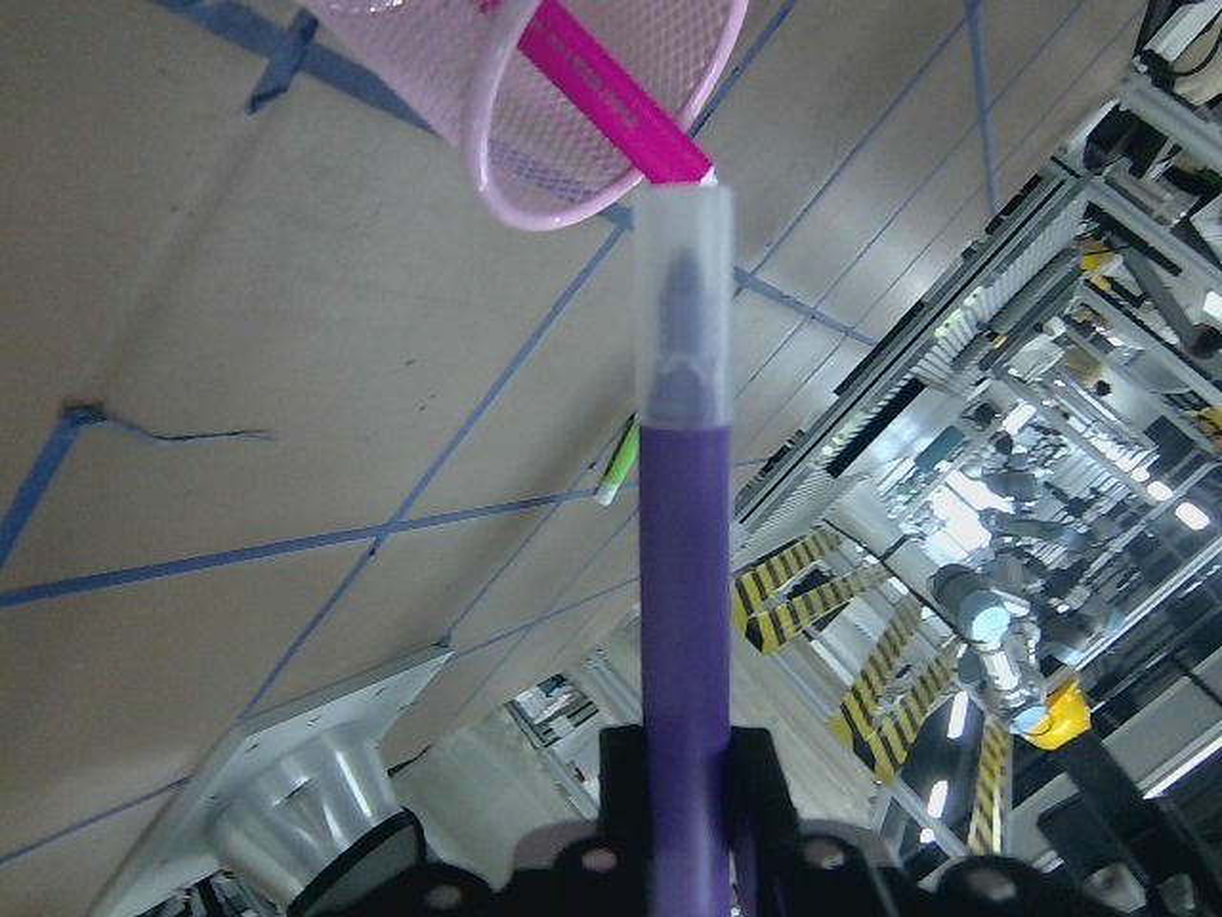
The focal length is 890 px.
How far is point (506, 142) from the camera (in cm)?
24.8
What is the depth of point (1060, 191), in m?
1.794
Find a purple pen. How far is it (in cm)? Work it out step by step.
Pixel: (684, 220)
Endpoints: (640, 551), (728, 551)
Size in pixels = 728 − 640 = 88 px
Physical size ≈ 1.4 cm
Depth = focal length × physical size ÷ size in pixels = 890 × 1.4 ÷ 88 = 14.2 cm
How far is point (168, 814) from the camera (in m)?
0.640
